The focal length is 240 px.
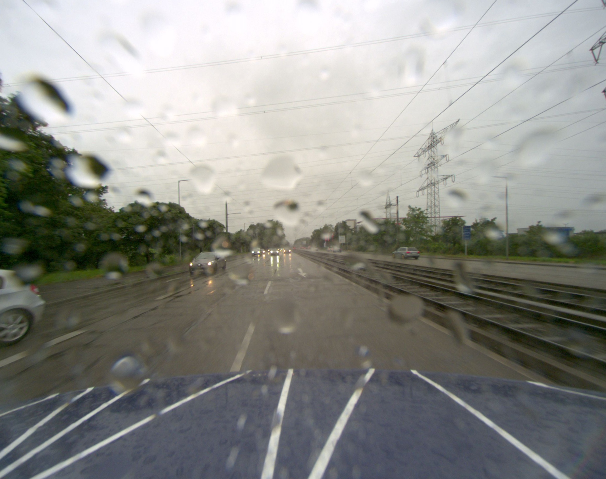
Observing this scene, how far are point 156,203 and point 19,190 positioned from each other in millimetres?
7841

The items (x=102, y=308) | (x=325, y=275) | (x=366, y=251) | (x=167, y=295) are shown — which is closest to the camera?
(x=102, y=308)

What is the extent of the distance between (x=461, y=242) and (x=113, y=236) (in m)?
40.2

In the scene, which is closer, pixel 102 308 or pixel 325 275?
pixel 102 308

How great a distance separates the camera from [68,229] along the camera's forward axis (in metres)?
14.1

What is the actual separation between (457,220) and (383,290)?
33136mm

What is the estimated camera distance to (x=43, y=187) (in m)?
14.9

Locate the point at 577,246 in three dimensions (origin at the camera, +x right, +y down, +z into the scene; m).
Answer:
(24.75, 0.72, 23.05)

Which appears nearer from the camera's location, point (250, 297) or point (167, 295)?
point (250, 297)

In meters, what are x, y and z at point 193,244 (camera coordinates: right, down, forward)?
(-13.61, 0.70, 29.07)

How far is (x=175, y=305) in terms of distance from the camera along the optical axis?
711 centimetres

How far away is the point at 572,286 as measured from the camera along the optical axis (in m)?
9.96

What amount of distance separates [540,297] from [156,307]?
40.2 feet

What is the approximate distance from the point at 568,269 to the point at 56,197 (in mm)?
35351

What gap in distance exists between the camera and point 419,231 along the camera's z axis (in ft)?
151

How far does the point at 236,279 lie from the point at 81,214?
18.6 meters

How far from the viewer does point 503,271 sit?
15591 millimetres

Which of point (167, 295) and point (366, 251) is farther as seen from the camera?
point (366, 251)

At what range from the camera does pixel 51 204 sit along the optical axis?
16465 mm

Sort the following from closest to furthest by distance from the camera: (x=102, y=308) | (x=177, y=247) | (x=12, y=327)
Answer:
(x=12, y=327) → (x=102, y=308) → (x=177, y=247)

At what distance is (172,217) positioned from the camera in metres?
19.2

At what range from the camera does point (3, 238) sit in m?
11.9

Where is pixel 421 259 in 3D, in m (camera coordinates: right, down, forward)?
(13.14, 2.24, 27.39)
